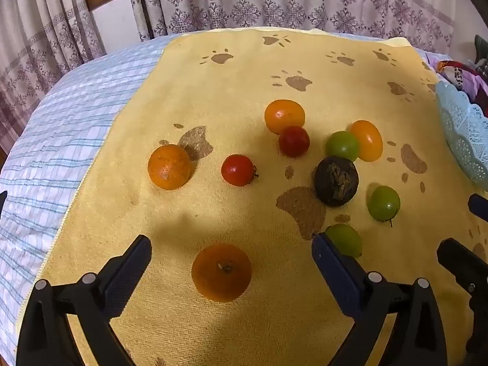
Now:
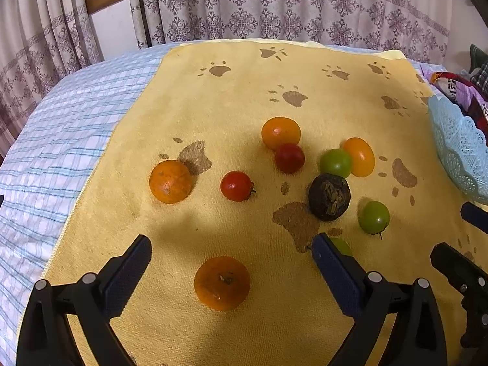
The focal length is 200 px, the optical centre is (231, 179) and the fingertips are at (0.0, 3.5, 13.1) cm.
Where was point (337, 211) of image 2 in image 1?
[344, 196]
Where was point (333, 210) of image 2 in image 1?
[341, 195]
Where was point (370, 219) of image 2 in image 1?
[380, 205]
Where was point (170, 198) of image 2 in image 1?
[169, 183]
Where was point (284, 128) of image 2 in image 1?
[287, 110]
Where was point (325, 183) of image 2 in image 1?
[331, 166]
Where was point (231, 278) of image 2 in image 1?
[230, 266]
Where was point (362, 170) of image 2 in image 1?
[369, 154]
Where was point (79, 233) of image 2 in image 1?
[79, 223]
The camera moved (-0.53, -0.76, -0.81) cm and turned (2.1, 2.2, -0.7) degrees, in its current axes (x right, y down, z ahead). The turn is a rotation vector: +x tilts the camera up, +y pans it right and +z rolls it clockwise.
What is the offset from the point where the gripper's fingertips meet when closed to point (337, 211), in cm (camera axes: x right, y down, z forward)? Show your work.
In image 1: (344, 196)
Lens distortion: too large to triangulate
Depth by eye ≈ 14.7 cm
Right of the camera ≈ 8.8 cm
Down from the camera ≈ 2.7 cm
Offset = (right, down, depth) − fingertips = (8.8, 2.7, 14.7) − (0.0, 3.5, 13.1) = (8.8, -0.8, 1.6) cm
Would the fingertips close on that exact spot? no
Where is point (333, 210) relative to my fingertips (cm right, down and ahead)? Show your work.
In image 1: (341, 195)
Lens distortion: too large to triangulate
Depth by eye ≈ 14.7 cm
Right of the camera ≈ 8.4 cm
Down from the camera ≈ 2.6 cm
Offset = (right, down, depth) − fingertips = (8.4, 2.6, 14.7) − (0.0, 3.5, 13.1) = (8.4, -0.9, 1.6) cm
Would the fingertips close on that exact spot? no
